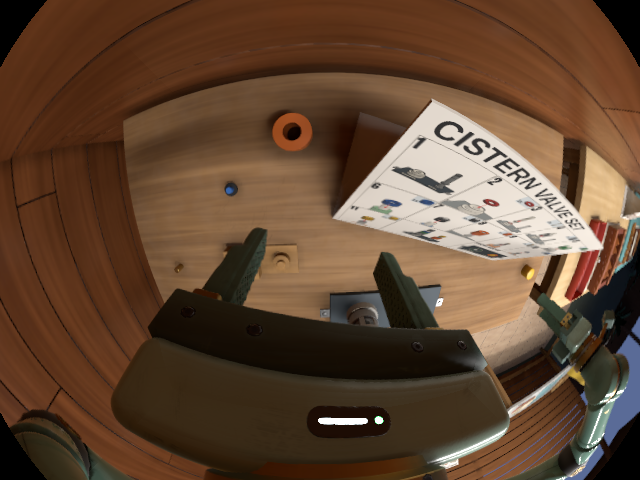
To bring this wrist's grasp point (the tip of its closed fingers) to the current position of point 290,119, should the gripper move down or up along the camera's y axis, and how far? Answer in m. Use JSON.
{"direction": "up", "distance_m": 0.183}

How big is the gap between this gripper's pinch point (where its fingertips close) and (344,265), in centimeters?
28.3

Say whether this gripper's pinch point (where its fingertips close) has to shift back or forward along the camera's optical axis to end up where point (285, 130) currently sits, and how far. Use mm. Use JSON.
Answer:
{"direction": "forward", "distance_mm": 158}

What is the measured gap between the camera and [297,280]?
0.441 m

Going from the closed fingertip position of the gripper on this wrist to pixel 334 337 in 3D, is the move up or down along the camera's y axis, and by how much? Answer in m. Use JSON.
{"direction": "down", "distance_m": 0.019}

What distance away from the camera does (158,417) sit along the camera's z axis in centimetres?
2.5

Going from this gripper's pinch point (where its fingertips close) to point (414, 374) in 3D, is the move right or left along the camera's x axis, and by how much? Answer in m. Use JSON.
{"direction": "right", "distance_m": 0.025}

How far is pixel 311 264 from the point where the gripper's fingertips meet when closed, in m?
0.278

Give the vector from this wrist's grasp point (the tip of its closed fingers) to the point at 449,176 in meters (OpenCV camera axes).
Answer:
(0.108, -0.063, 0.006)

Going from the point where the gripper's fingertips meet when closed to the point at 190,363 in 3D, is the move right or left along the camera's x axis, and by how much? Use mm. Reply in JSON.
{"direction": "left", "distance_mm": 32}

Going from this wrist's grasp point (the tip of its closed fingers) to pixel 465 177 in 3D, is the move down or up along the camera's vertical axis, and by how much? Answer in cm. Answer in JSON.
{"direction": "up", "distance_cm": 6.2}

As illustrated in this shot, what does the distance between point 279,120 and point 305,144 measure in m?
0.053

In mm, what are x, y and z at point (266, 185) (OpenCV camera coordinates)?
(-93, -95, 367)

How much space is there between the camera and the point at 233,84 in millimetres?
294

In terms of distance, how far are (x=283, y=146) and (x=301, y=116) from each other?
0.052 metres

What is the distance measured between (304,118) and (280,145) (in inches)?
2.09

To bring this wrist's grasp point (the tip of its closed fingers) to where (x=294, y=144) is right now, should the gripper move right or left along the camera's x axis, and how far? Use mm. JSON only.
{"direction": "left", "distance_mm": 39}

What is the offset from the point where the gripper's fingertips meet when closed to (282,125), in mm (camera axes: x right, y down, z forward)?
(-56, -175, 132)

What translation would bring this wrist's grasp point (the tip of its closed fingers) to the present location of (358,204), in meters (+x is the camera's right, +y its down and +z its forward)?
(0.049, -0.056, 0.133)

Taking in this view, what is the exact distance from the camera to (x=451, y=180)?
164 mm
